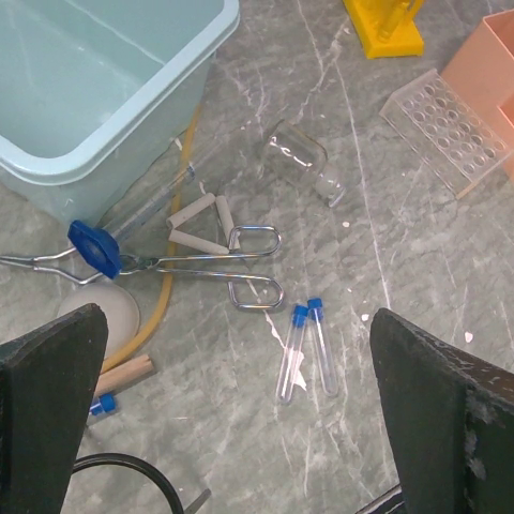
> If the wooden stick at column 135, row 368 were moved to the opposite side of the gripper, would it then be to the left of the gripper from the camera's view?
No
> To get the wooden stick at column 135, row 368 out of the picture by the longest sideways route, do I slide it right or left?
Right
